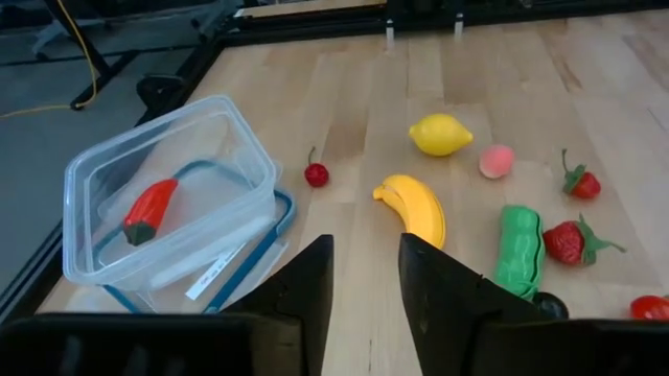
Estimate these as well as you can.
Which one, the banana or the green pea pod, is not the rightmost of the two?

The banana.

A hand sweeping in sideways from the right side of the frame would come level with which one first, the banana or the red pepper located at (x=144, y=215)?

The banana.

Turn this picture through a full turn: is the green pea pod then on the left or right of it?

Right.

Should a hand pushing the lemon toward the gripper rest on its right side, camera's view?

Yes.

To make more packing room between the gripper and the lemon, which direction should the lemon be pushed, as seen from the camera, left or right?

Right.

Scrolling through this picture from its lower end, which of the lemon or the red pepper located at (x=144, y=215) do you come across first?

The red pepper.

